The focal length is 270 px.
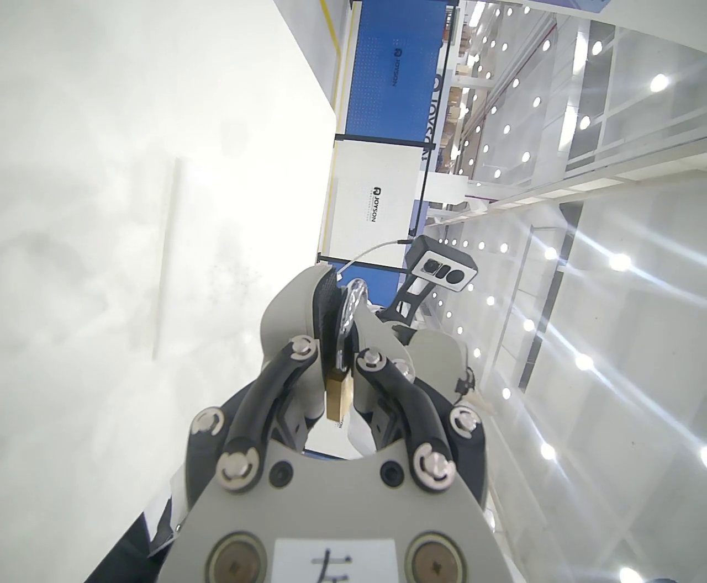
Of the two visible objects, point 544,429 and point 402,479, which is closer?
point 402,479

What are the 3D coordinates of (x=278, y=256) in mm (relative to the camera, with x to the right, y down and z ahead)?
(-123, -66, 498)

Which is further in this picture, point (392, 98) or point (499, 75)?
point (499, 75)

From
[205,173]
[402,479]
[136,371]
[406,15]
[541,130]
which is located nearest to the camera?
[402,479]

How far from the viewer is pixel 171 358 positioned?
0.28 m

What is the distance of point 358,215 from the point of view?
3.16 m

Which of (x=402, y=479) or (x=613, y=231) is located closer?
(x=402, y=479)

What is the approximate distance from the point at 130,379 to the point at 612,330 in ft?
15.37

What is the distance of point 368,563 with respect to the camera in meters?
0.05

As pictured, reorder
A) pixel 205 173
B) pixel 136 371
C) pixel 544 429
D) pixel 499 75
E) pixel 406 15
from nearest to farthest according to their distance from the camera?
pixel 136 371
pixel 205 173
pixel 406 15
pixel 544 429
pixel 499 75

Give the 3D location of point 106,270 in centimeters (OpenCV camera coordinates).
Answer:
(-17.6, -1.5, 18.8)

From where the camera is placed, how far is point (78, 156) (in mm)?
151

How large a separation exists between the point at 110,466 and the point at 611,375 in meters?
4.67

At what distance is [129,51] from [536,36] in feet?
23.19

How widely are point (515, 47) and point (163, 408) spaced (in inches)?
303.49

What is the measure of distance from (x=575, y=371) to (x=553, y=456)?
1327 mm

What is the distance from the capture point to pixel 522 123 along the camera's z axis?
4.87 meters

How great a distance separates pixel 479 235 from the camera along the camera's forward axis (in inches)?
242.36

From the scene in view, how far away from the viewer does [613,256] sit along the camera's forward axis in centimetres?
322.3

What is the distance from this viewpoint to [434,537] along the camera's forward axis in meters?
0.05

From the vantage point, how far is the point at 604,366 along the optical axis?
10.458 ft

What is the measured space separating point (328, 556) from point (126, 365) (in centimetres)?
25.8

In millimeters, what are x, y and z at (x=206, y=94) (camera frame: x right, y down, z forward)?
(-130, -186, 240)
